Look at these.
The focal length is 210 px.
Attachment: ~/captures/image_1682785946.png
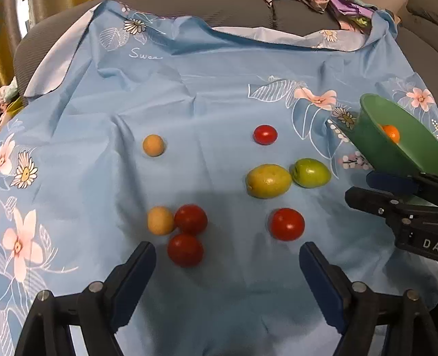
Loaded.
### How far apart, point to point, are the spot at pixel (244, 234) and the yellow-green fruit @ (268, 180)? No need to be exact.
Approx. 2 inches

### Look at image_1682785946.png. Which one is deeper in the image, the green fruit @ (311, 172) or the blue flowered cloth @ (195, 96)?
The blue flowered cloth

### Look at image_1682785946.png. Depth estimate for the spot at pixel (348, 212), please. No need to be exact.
Approx. 8 inches

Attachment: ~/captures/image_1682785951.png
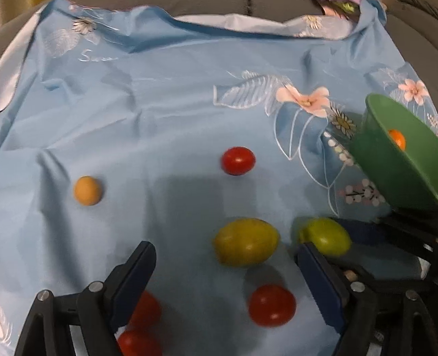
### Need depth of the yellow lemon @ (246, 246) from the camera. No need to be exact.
Approx. 5 inches

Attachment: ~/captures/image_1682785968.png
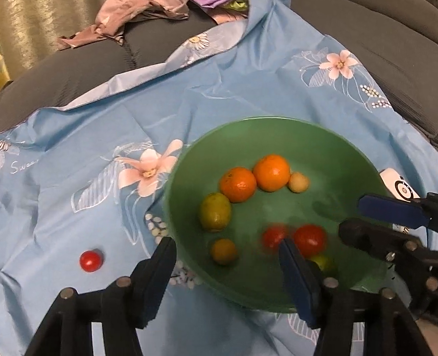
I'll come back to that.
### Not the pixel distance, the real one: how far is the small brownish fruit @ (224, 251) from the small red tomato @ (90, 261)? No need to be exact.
Approx. 6 inches

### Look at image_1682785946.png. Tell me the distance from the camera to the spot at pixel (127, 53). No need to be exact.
Approx. 15 inches

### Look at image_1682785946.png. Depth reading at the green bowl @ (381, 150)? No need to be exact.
Approx. 7 inches

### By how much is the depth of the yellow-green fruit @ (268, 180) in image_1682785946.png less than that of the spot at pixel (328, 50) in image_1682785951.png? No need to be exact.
8 inches

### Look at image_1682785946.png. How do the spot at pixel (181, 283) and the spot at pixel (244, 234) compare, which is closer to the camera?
The spot at pixel (181, 283)

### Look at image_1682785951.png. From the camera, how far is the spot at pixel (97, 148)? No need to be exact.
Approx. 7 inches

